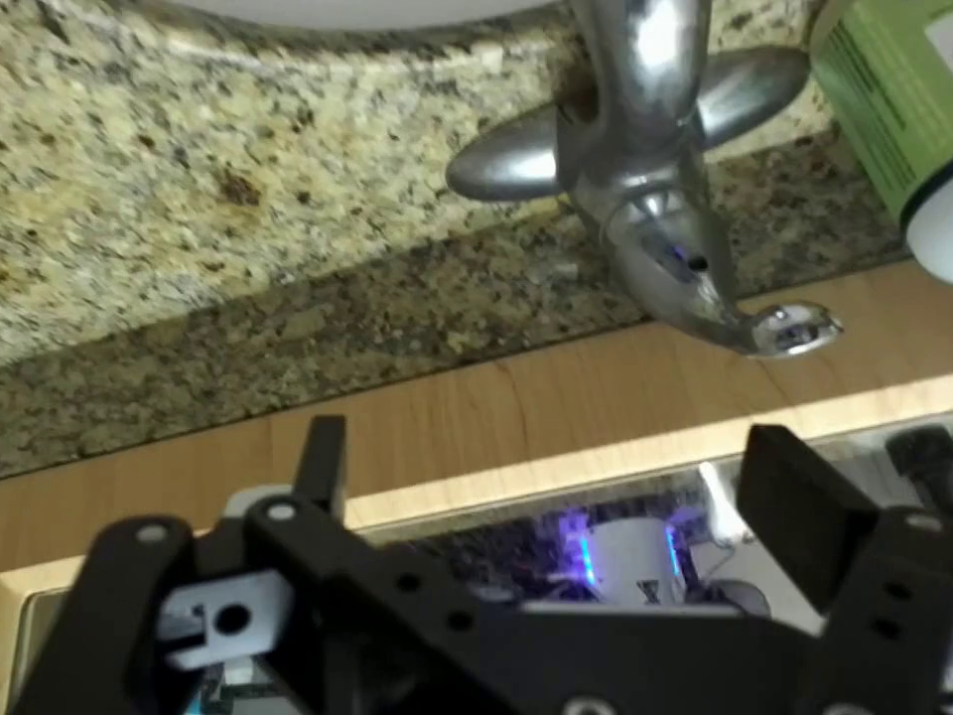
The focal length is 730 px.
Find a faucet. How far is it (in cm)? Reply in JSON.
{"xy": [612, 150], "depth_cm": 25.8}
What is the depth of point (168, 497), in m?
0.374
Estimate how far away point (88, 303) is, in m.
0.402
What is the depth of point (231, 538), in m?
0.115
